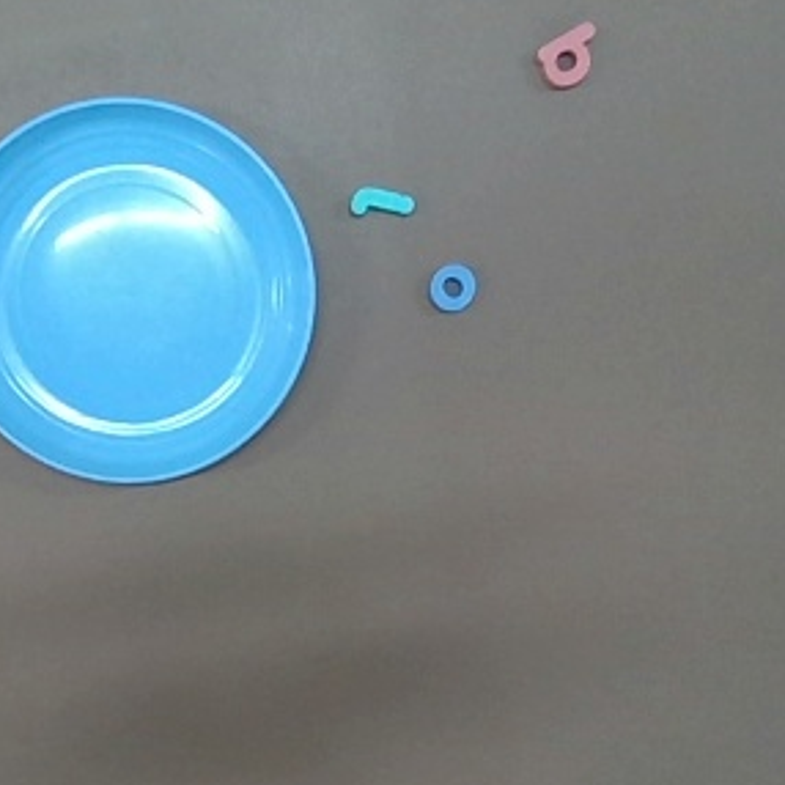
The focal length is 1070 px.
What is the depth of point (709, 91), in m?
0.565
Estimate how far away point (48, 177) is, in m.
0.557
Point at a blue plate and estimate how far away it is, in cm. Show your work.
Location: (122, 262)
Endpoints: (126, 100), (126, 481)
Apparent size = 481 - 100 = 381 px
Actual size ≈ 19.7 cm
Distance from the camera = focal length · actual size / apparent size = 1070 · 19.7 / 381 = 55.3 cm
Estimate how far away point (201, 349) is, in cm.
57.7
